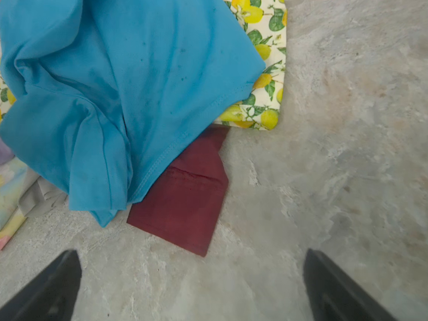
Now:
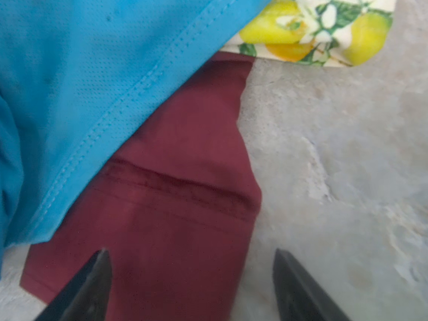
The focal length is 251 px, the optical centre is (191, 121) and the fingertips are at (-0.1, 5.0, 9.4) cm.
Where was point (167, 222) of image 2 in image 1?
[190, 192]
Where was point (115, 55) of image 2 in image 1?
[172, 125]
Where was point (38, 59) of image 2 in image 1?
[142, 127]
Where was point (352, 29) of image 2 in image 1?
[261, 116]
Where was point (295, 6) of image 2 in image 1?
[239, 107]
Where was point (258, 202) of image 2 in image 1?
[227, 184]
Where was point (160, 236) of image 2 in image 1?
[187, 198]
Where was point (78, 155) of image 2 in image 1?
[155, 165]
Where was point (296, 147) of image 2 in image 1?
[246, 163]
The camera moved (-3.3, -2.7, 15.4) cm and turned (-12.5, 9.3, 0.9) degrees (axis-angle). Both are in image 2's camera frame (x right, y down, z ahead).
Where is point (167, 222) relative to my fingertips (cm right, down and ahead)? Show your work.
Match in image 1: (190, 192)
Lens distortion: small
Without the rotation = (190, 192) rotated by (12.5, -9.3, -0.9) degrees = (150, 136)
Disparity in y = 136 - 222 = -86 px
Pixels from centre = 136 - 121 = 15 px
Depth = (focal length * move down - pixels from centre * move ahead) / disparity = (251 * (-2.7) - 15 * 15.4) / (-86) = (-677.7 - 231) / (-86) = -908.7 / (-86) = 10.6 cm
Right of the camera ~ -1.0 cm
Down from the camera ~ 4.0 cm
From the fingertips = (right, down, depth) - fingertips = (-1.0, 4.0, 10.6) - (-0.1, 5.0, 9.4) = (-0.9, -1.0, 1.2) cm
Between the fingers? no
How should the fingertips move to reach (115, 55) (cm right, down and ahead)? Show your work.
Match in image 1: (172, 125)
Lens distortion: small, but non-square pixels can throw off triangulation
Depth by eye ~ 9.9 cm
Right of the camera = (x - centre x) * depth / focal length = (115 - 191) * 9.9 / 251 = -3.0 cm
Down from the camera = (y - centre y) * depth / focal length = (55 - 121) * 9.9 / 251 = -2.6 cm
From the fingertips = (right, down, depth) - fingertips = (-3.0, -2.6, 9.9) - (-0.1, 5.0, 9.4) = (-2.9, -7.6, 0.5) cm
Between the fingers? no
